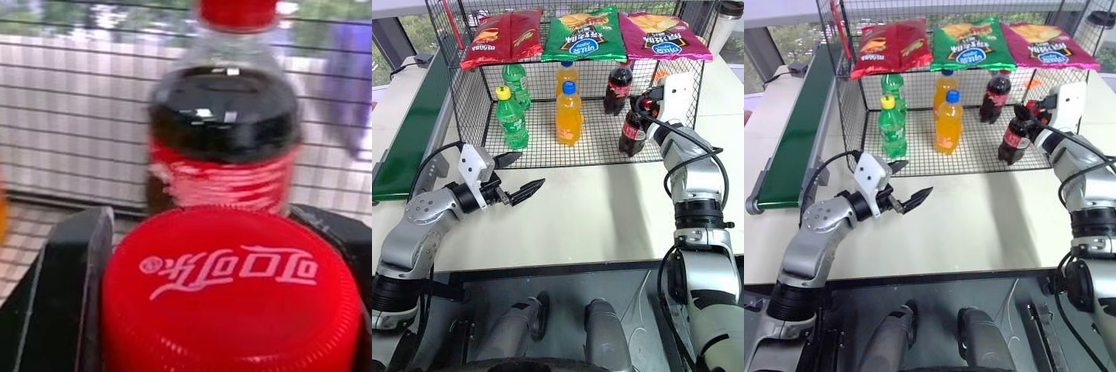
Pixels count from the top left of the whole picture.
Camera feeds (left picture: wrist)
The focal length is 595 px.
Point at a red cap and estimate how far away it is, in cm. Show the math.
Position in the image: (231, 328)
Edge pixels: (103, 338), (357, 338)
Size in pixels = 357 - 103 = 254 px
Real size ≈ 2.8 cm
Distance from the camera = focal length × real size / size in pixels = 595 × 2.8 / 254 = 6.6 cm
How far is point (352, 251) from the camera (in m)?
0.078
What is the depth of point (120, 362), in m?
0.068
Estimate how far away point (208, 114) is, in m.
0.217
